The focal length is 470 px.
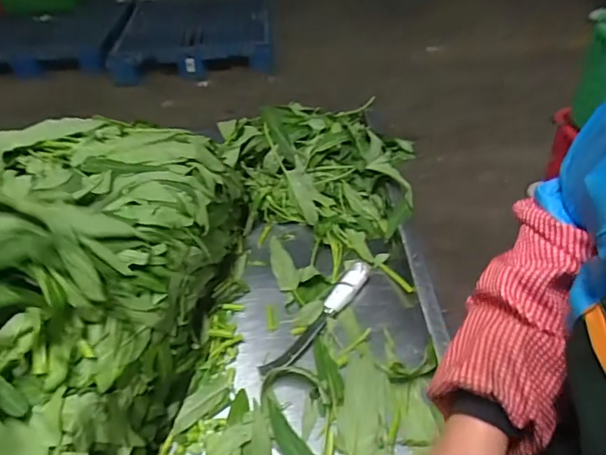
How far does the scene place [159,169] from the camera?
57.4cm

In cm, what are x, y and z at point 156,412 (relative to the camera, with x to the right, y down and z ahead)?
(-15.1, 19.1, 49.2)

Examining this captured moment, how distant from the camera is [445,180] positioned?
5.222ft

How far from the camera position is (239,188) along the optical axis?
2.251 ft

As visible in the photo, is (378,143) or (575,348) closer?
(575,348)

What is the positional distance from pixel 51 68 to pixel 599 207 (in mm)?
2268

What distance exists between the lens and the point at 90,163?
23.96 inches

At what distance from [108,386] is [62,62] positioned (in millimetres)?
1948

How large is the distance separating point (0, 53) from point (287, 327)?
7.605 feet

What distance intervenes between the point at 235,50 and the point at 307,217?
122.5 centimetres

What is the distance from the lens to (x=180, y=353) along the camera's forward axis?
53.8cm

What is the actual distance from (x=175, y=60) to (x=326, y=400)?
63.26 inches

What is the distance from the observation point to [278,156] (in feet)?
2.440

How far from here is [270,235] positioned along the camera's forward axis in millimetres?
725

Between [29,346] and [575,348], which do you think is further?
[29,346]

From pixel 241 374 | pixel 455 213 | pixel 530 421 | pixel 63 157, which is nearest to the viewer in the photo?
pixel 530 421

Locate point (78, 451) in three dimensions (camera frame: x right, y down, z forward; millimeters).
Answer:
(-185, 185, 395)

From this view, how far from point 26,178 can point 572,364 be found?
2.047 ft

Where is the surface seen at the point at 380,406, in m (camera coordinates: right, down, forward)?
(0.087, 0.200, 0.528)

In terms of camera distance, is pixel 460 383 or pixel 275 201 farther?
pixel 275 201

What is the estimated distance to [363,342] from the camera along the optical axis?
0.581m

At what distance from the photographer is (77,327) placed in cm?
43.4

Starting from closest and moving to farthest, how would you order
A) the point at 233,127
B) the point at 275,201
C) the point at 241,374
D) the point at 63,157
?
the point at 241,374 < the point at 63,157 < the point at 275,201 < the point at 233,127
